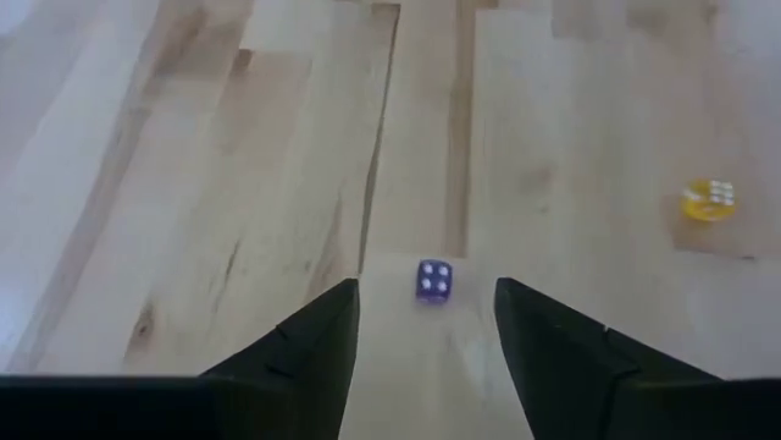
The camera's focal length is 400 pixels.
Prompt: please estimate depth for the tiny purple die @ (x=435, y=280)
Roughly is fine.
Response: 16 cm

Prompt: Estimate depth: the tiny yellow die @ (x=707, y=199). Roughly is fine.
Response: 17 cm

